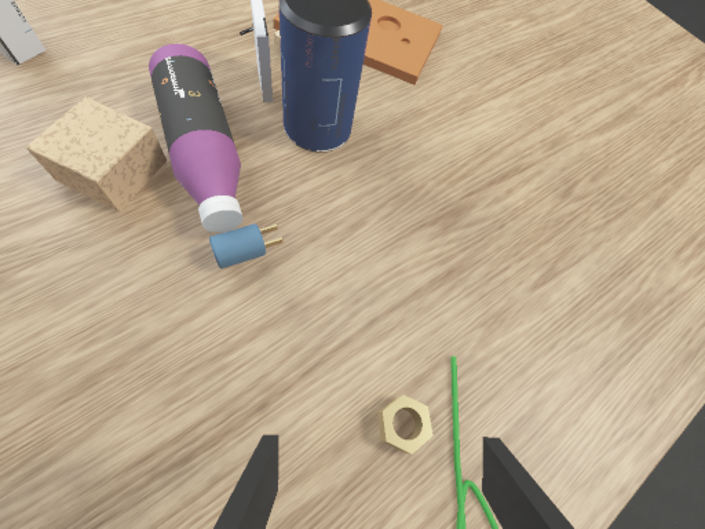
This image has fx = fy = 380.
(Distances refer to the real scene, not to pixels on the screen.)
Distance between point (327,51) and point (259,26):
0.098 metres
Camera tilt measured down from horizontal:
64°
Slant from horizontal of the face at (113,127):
0°
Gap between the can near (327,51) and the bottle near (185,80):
0.050 metres
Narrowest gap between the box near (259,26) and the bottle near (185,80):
0.041 metres
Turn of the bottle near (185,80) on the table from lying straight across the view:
69°
